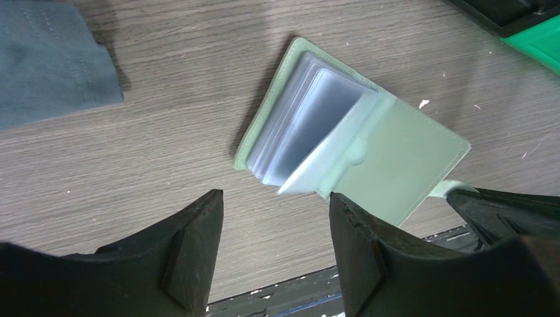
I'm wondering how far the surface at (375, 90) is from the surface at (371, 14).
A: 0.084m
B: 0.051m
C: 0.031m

B

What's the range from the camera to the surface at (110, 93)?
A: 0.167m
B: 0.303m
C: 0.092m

A

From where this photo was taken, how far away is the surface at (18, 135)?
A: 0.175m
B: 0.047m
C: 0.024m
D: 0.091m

A

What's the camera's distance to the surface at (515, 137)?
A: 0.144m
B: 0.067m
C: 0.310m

C

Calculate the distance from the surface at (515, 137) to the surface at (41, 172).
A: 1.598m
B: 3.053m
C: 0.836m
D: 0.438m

D

